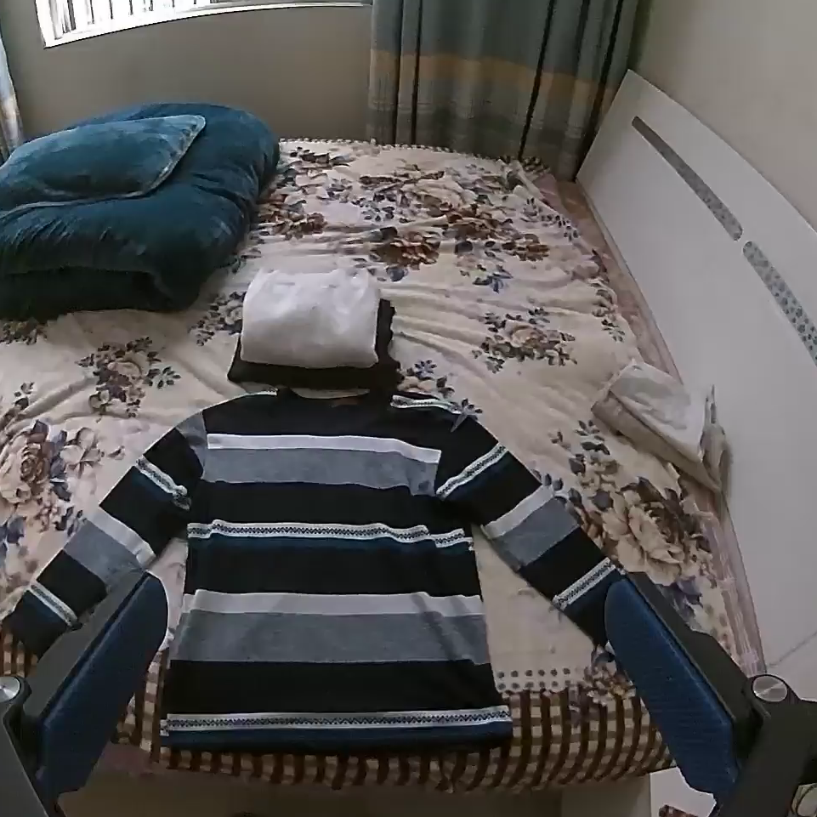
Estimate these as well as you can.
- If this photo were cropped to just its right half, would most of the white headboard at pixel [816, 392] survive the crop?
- yes
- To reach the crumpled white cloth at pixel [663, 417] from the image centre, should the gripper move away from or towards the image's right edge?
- towards
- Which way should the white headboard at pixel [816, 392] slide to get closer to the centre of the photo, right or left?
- left
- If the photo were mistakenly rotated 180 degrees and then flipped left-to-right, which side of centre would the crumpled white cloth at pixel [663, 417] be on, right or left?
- right
